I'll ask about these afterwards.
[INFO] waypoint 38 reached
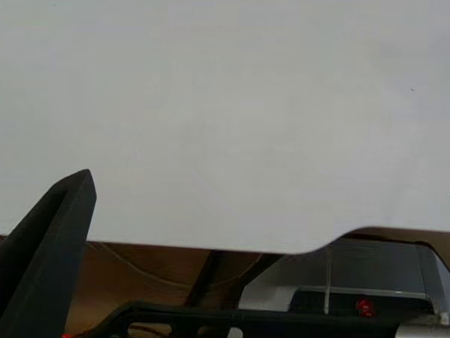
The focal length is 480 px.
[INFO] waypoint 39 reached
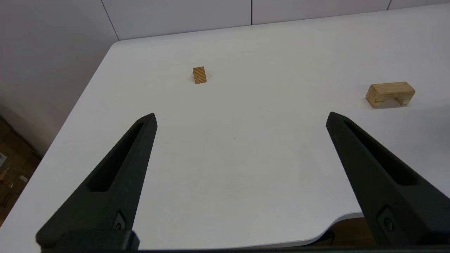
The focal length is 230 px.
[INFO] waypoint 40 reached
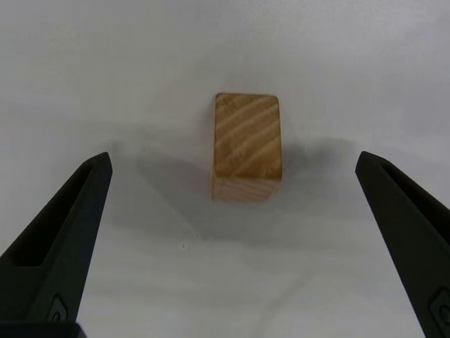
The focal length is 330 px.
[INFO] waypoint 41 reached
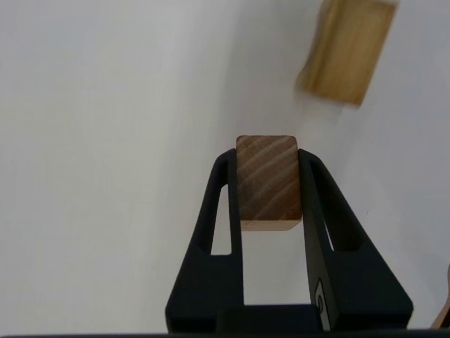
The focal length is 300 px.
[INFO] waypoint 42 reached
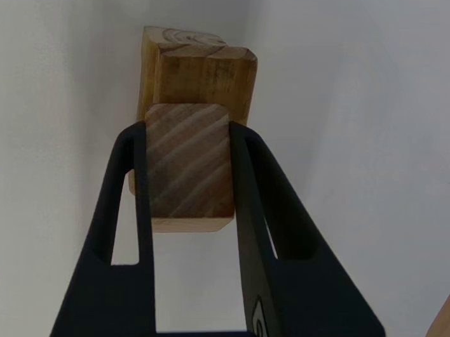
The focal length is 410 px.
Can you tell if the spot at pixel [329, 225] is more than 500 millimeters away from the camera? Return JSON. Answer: {"answer": false}
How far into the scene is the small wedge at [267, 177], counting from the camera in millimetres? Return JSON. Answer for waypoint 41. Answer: {"answer_mm": 116}
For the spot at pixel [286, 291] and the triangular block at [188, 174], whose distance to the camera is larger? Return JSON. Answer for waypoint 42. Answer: {"answer": "triangular block at [188, 174]"}
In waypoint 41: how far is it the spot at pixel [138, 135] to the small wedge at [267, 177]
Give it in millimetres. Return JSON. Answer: {"answer_mm": 153}
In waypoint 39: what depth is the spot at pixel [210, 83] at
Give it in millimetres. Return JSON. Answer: {"answer_mm": 481}
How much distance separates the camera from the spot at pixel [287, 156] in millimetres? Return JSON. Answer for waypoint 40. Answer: {"answer_mm": 143}
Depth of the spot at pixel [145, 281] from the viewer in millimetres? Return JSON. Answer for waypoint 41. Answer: {"answer_mm": 298}
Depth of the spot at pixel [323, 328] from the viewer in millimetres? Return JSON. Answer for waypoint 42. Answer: {"answer_mm": 70}
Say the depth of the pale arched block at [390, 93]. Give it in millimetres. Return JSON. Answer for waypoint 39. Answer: {"answer_mm": 372}
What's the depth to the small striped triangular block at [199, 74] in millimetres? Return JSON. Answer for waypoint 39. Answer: {"answer_mm": 483}
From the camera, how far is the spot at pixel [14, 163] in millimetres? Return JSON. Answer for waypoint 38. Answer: {"answer_mm": 336}
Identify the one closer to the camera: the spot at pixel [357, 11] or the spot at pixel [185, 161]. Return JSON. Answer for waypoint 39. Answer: {"answer": "spot at pixel [185, 161]"}
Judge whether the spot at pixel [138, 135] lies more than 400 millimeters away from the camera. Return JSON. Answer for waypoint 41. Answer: {"answer": false}
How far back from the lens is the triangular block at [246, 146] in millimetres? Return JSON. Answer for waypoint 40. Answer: {"answer_mm": 119}
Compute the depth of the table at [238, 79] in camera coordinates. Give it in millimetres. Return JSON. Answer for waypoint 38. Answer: {"answer_mm": 359}
